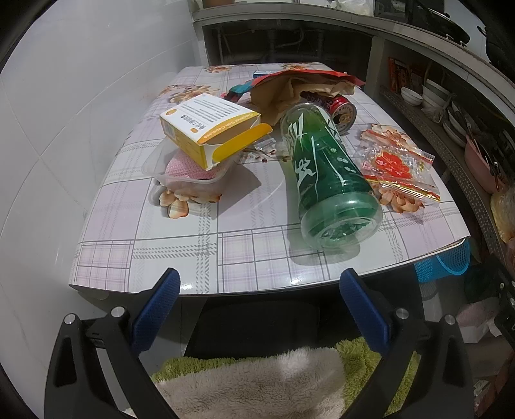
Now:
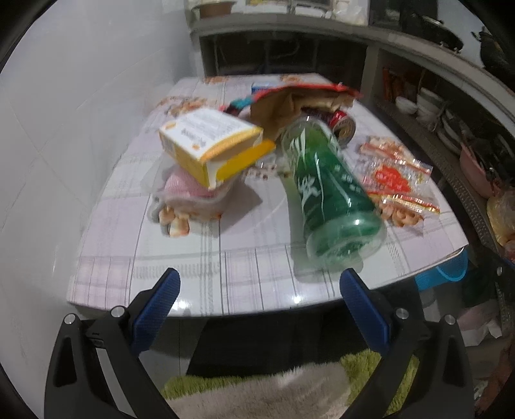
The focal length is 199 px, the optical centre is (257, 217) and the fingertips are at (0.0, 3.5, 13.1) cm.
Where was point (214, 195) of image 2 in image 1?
[212, 177]
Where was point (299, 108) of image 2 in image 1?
[298, 93]
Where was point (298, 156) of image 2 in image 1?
[295, 139]
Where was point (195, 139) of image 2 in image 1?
[194, 123]
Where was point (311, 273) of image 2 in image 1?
[306, 254]
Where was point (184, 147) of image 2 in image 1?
[183, 130]
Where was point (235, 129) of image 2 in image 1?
[233, 112]
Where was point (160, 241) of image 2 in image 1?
[160, 223]
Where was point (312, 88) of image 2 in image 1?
[311, 73]
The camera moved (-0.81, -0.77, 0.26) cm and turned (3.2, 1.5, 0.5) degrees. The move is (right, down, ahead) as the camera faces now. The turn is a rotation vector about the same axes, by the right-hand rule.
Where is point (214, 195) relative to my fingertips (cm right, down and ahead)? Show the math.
Same point in image 1: (212, 177)
Lens distortion: small
Corrected for the turn = (212, 177) rotated by (-3.2, -1.5, -0.5) degrees = (207, 189)
Parallax in x = 207 - 214 = -7 px, too small to triangulate
Depth ~ 18.4 cm
Right of the camera = (x - centre x) * depth / focal length = (214 - 257) * 18.4 / 199 = -4.0 cm
Down from the camera = (y - centre y) * depth / focal length = (195 - 217) * 18.4 / 199 = -2.0 cm
Offset = (right, down, depth) - fingertips = (-4.0, -2.0, 18.4) - (0.0, 3.5, 13.1) = (-4.0, -5.5, 5.3) cm
Is that point where the fingertips would close? no
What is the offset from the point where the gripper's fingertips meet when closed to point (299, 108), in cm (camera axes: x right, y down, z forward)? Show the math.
Same point in image 1: (298, 93)
Lens distortion: too large to triangulate
Depth ~ 23.3 cm
Right of the camera ~ 5.6 cm
Down from the camera ~ -14.6 cm
Offset = (right, down, depth) - fingertips = (5.6, -14.6, 23.3) - (0.0, 3.5, 13.1) = (5.6, -18.1, 10.2) cm
Is that point where the fingertips would close? no
